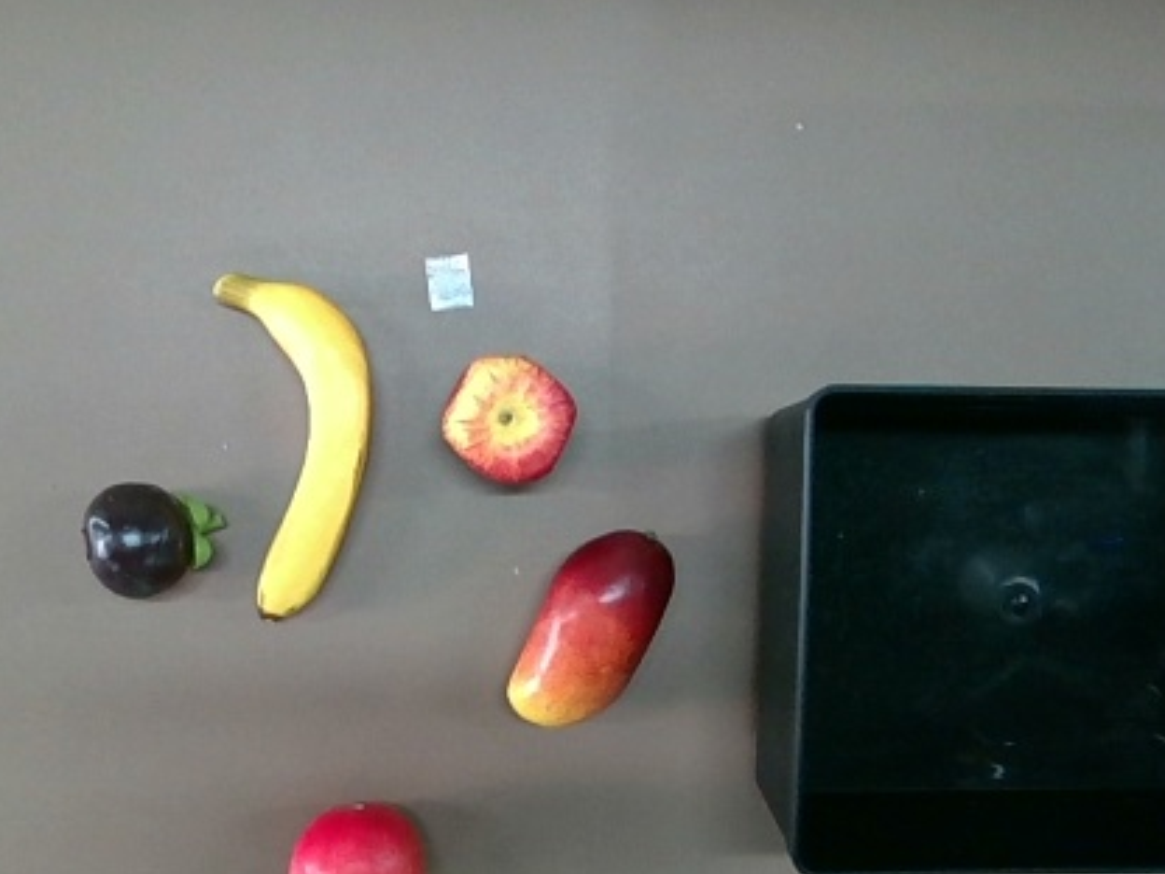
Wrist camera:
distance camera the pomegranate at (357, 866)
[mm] approx. 583 mm
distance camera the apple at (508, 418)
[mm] approx. 561 mm
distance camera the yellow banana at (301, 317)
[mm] approx. 582 mm
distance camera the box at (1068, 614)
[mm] approx. 641 mm
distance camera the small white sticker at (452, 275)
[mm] approx. 610 mm
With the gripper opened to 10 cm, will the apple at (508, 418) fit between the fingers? yep
